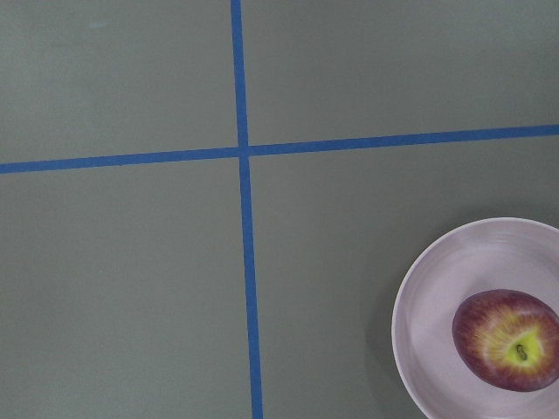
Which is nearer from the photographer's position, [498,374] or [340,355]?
[498,374]

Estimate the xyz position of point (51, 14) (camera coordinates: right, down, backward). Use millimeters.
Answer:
(-238, -205, -420)

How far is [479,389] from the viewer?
0.365 meters

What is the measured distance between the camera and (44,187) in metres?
0.407

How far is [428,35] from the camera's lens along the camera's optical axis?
395 millimetres

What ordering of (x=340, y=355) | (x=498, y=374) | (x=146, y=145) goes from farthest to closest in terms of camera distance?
(x=146, y=145) > (x=340, y=355) > (x=498, y=374)

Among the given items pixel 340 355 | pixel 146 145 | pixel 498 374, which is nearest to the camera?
pixel 498 374

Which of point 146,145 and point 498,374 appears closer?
point 498,374

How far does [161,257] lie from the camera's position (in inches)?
15.57

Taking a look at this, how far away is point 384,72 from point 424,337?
0.834ft

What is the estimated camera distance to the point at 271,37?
40.4cm

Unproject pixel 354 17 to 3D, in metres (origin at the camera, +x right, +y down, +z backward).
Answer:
(0.074, -0.192, -0.401)

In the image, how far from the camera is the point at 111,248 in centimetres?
39.9

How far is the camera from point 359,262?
38.4cm

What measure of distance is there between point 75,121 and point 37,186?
0.076 metres

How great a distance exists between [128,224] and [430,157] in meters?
0.300

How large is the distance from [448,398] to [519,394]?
6.3 centimetres

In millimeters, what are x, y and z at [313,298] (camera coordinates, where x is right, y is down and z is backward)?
(32, 83, -385)

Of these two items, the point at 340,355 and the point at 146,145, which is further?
the point at 146,145

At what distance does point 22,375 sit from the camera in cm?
39.6

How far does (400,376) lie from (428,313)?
64 millimetres

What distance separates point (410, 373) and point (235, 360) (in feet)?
0.526

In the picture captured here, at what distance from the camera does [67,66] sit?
415 millimetres
